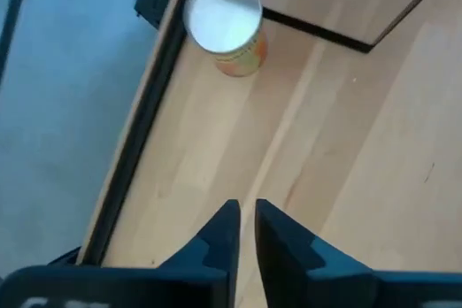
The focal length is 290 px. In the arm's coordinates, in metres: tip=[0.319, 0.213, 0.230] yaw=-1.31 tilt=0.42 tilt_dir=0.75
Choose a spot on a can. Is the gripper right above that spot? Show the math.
Can: at (222, 20)
Spot straight below the gripper: (268, 180)
Error right in the image ≈ -0.034 m
Error up in the image ≈ 0.144 m
Image right, in the arm's axes = (cos(yaw), sin(yaw)) = (cos(-1.31), sin(-1.31)) = (0.258, -0.966)
Image up, in the arm's axes = (-sin(yaw), cos(yaw)) = (0.966, 0.258)
Move = error right · image right + error up · image up = -0.034 · (0.258, -0.966) + 0.144 · (0.966, 0.258) = (0.130, 0.070) m
Goal = tip + move = (0.319, 0.213) + (0.130, 0.070) = (0.449, 0.283) m
Length of the move = √(0.130² + 0.070²) = 0.148 m
Lined up (within 0.02 m)? 0.148 ≥ 0.02, so no
